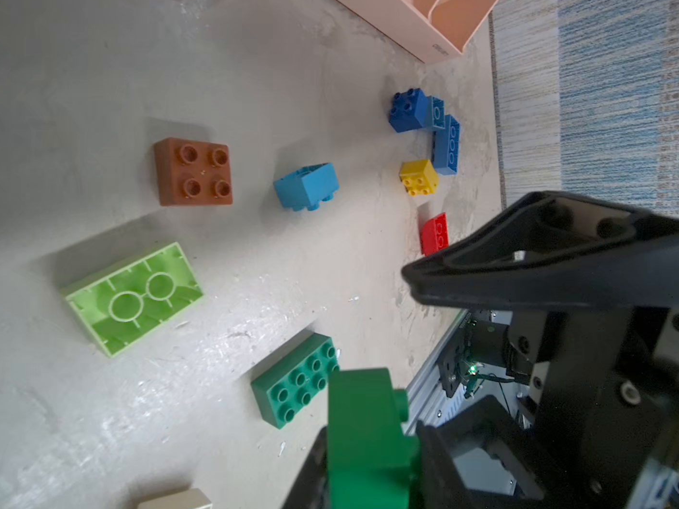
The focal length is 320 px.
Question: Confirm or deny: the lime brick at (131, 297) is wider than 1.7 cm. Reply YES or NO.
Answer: YES

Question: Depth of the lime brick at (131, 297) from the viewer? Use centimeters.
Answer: 14.6 cm

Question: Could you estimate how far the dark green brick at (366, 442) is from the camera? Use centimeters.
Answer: 7.9 cm

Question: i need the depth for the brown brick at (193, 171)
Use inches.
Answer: 6.6 in

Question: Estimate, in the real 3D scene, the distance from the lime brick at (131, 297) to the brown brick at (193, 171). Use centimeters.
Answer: 6.5 cm

